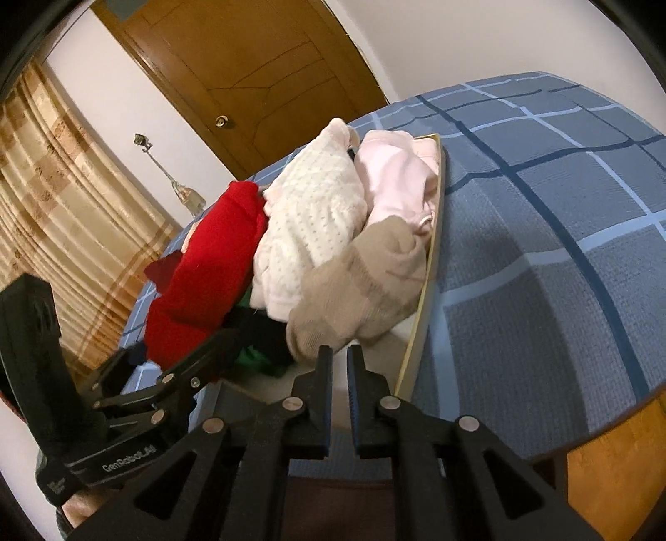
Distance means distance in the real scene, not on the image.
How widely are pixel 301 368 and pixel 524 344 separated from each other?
0.131 meters

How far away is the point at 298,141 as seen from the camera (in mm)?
1151

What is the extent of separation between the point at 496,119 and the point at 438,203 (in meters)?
0.222

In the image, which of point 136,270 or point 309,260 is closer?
point 309,260

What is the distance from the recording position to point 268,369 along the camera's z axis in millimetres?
158

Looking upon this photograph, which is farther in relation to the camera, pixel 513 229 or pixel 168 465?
pixel 513 229

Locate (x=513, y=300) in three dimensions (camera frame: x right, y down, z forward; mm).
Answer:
(95, 8, 113)

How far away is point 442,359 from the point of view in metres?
0.120

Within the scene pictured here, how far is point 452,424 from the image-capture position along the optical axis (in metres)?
0.067

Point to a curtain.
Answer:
(63, 200)

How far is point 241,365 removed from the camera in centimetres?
17.4

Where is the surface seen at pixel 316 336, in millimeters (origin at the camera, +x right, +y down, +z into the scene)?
(-10, 28, 140)

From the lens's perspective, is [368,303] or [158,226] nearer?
[368,303]

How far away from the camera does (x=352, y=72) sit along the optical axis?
0.957 m

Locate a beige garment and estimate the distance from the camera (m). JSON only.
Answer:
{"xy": [366, 283], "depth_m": 0.115}

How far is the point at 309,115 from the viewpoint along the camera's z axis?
42.13 inches

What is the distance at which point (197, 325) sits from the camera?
0.478 ft

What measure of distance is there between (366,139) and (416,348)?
0.577 ft

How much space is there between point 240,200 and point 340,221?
7.8cm
